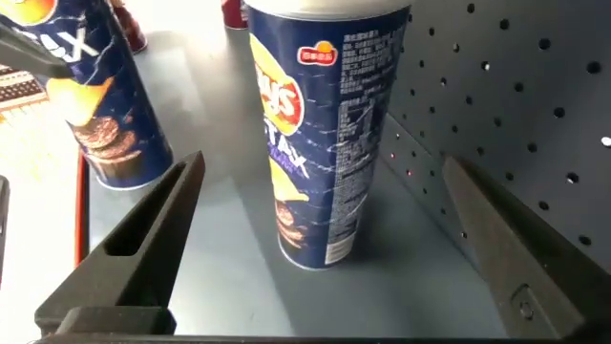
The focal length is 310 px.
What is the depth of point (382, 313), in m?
0.243
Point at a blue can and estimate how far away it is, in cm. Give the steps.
Location: (100, 101)
Edges: (52, 104), (132, 60)
Apparent size = sqrt((132 - 52)^2 + (104 - 60)^2) = 91 px
Actual size ≈ 6.0 cm
Depth = focal length * actual size / apparent size = 310 * 6.0 / 91 = 20.4 cm
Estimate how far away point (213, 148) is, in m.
0.356
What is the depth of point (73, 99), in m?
0.200
